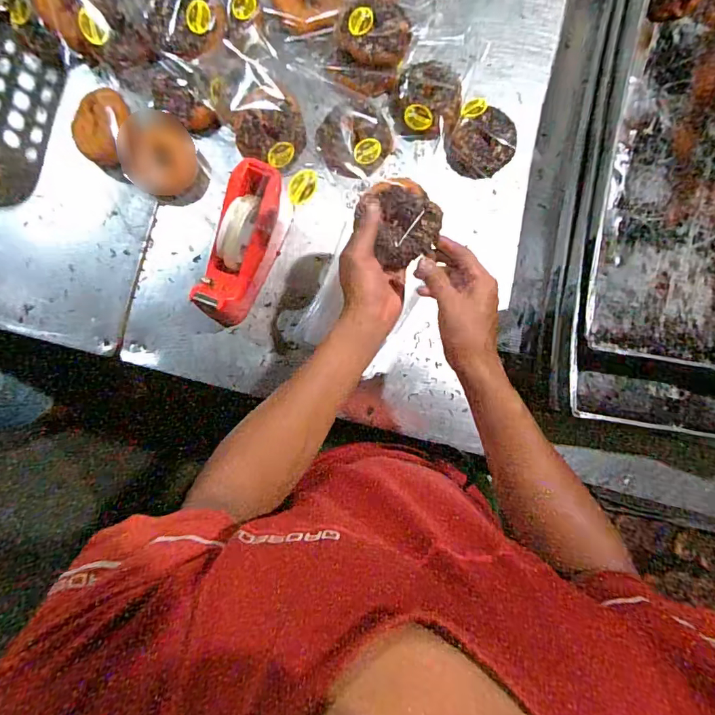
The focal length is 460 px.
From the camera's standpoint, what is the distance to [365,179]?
679 mm

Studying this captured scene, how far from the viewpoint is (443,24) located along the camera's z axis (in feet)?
2.202

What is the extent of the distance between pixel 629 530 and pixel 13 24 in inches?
46.77

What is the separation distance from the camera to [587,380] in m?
0.645

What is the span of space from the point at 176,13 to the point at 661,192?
70.7 centimetres

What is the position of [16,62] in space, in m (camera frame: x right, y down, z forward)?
(-0.491, -0.425, 0.666)

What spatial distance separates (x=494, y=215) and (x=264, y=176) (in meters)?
0.354

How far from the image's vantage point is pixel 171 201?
2.196ft

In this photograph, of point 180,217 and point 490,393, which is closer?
point 490,393

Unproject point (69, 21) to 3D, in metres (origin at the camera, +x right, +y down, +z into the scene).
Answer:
(-0.372, -0.434, 0.598)

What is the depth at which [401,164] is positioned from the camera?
695 millimetres

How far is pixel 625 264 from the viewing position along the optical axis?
637 millimetres

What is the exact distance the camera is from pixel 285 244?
0.682 metres

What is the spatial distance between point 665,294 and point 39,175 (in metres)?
0.910

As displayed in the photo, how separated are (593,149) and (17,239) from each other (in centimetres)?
81.3

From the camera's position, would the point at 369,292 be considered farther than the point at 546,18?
No

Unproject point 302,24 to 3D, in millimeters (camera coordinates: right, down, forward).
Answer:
(-77, -466, 648)

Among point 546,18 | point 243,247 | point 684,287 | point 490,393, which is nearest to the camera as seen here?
point 490,393

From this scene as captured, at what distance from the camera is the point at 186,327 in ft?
2.222

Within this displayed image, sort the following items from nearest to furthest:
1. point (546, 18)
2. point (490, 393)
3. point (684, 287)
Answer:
point (490, 393) → point (684, 287) → point (546, 18)

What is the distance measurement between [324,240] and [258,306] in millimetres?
139

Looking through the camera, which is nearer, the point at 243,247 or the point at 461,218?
the point at 243,247

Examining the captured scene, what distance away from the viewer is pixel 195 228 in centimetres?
67.2
